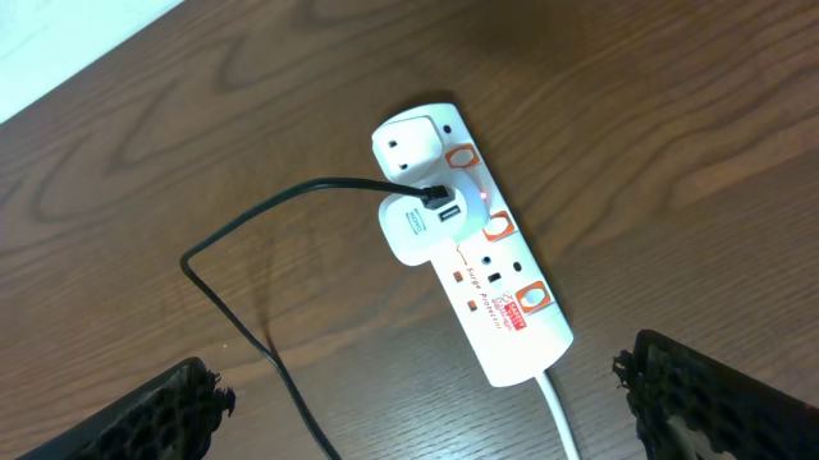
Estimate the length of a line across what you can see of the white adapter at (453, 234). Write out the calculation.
True size ≈ 20.8 cm
Opposite edges: (392, 118), (529, 379)
Apparent size = √((529 − 392)² + (379 − 118)²) = 295 px
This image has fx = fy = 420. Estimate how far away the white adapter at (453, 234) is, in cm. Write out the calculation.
Depth = focal length × true size / apparent size = 420 × 20.8 / 295 = 29.6 cm
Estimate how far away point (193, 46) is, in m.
0.381
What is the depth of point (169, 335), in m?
0.376
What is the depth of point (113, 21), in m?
0.378
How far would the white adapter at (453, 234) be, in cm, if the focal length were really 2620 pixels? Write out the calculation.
Depth = focal length × true size / apparent size = 2620 × 20.8 / 295 = 184.7 cm
